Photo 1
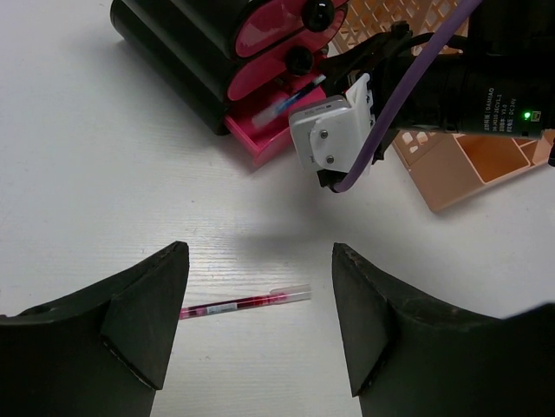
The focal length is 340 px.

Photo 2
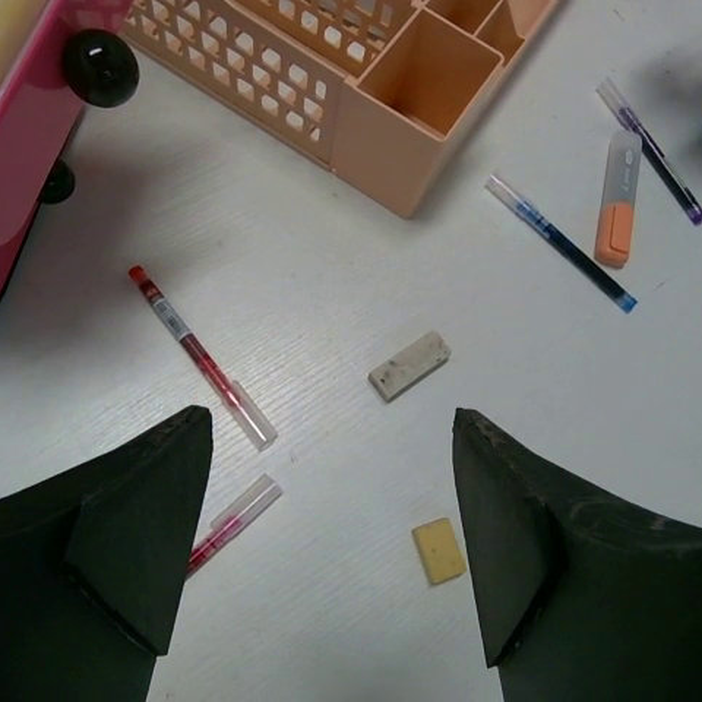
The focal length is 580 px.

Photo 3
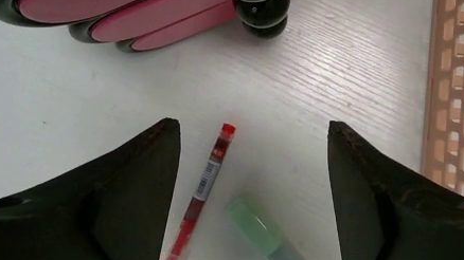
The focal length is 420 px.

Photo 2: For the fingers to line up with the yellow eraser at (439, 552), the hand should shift 6 centimeters right.
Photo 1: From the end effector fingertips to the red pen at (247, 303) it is 21 centimeters.
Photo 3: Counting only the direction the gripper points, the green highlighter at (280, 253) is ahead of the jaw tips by 1 centimeter.
